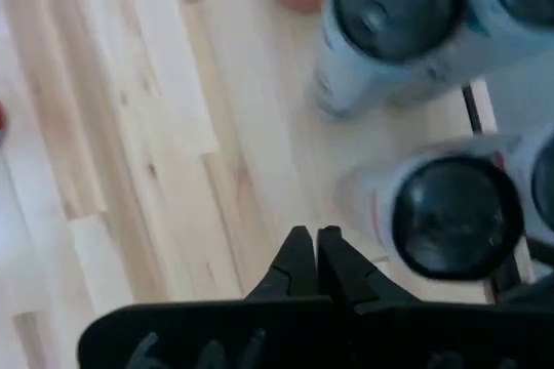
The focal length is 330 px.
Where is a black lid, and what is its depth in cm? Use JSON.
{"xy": [457, 219], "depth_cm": 13.2}
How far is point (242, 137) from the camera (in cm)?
28.5
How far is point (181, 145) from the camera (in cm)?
33.1
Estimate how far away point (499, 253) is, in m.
0.13
